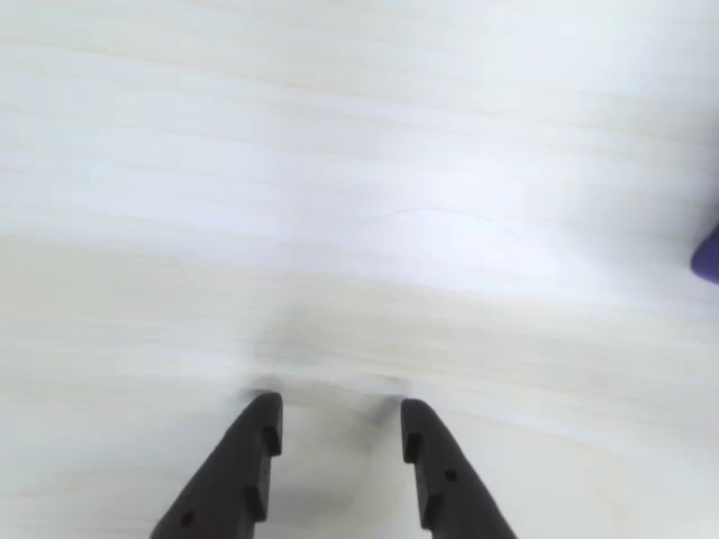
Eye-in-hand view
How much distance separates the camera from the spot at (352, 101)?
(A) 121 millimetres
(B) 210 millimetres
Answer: (A) 121 millimetres
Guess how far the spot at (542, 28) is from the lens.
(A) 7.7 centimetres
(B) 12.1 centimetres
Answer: (B) 12.1 centimetres
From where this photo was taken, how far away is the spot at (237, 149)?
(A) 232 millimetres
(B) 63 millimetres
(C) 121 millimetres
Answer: (C) 121 millimetres
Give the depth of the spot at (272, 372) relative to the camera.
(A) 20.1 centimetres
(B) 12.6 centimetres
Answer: (B) 12.6 centimetres
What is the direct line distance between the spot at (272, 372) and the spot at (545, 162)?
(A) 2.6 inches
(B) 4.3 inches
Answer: (B) 4.3 inches
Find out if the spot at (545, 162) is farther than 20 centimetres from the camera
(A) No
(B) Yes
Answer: (A) No
